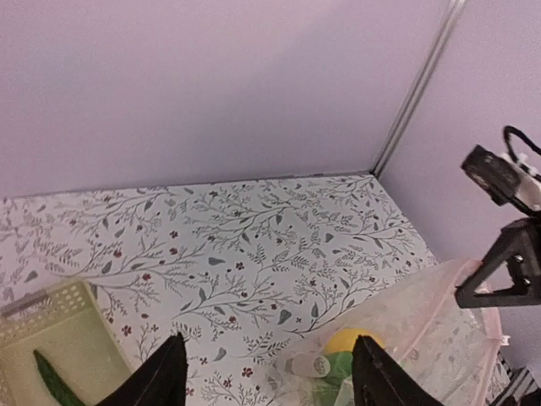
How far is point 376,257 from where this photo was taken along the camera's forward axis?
0.652 meters

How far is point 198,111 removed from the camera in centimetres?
57.3

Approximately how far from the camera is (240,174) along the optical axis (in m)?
0.742

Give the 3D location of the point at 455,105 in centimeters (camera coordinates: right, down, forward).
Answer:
(47.2, -24.5, 65.2)

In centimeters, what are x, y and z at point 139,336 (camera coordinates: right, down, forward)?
(-20.2, 20.8, 41.3)

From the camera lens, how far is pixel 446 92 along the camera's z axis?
26.34 inches

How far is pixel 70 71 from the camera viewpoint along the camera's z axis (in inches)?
16.11

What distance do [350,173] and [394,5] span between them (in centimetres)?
48.9

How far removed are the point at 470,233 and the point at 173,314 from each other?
696 millimetres

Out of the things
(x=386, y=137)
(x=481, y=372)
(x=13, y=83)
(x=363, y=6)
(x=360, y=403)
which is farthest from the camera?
(x=386, y=137)

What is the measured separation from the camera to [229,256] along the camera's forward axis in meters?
0.566

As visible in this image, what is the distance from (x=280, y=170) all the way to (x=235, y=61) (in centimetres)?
32.8

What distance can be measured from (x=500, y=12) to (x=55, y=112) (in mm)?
972

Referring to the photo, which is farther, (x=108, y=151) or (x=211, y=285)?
(x=108, y=151)

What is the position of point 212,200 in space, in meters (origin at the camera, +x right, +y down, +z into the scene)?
(-0.127, -0.005, 0.660)

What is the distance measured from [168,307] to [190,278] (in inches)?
2.68

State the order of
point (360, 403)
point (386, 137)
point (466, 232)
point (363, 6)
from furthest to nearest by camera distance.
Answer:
point (386, 137) → point (466, 232) → point (363, 6) → point (360, 403)

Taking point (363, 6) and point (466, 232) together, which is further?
point (466, 232)

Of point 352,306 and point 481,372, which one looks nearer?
point 481,372

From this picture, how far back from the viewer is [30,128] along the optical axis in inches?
17.32

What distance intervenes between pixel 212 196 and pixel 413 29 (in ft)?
2.056

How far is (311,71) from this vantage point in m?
0.600

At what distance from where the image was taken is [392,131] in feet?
2.737
